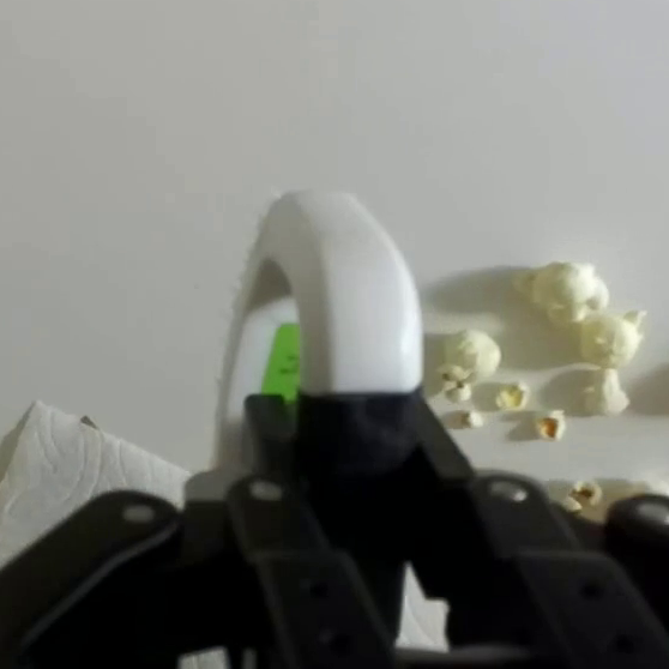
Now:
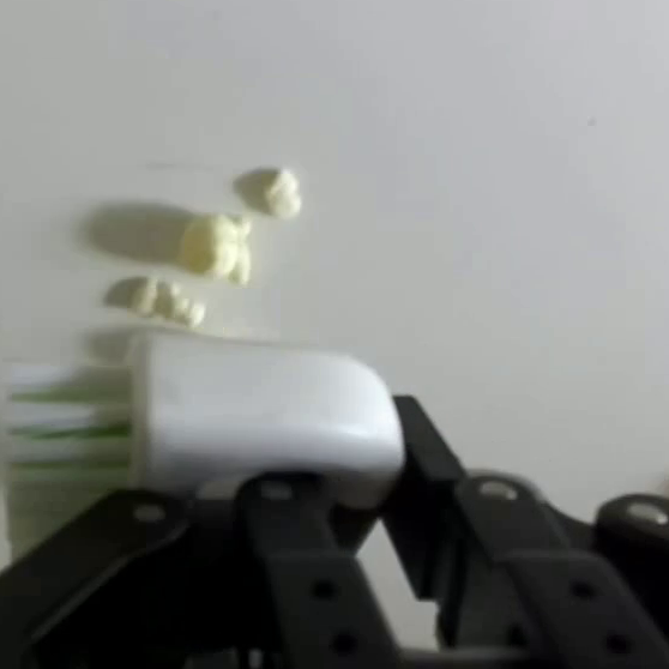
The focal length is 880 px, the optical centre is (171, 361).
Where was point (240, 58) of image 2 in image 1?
out of view
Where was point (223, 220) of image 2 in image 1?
out of view
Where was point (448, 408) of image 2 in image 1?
out of view
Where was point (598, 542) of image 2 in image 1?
on the gripper
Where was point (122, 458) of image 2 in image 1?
out of view
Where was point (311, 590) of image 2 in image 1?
on the gripper
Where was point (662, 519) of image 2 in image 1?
on the gripper
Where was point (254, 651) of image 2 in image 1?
on the gripper
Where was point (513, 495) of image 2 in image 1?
on the gripper
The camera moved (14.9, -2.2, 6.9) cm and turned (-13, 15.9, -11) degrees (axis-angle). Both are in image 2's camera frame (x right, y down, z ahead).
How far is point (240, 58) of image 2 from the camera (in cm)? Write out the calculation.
Match in image 1: out of view, so can't triangulate
Depth by eye ≈ 19.1 cm
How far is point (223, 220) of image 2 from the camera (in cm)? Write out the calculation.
Match in image 1: out of view, so can't triangulate
Depth by eye ≈ 20.1 cm
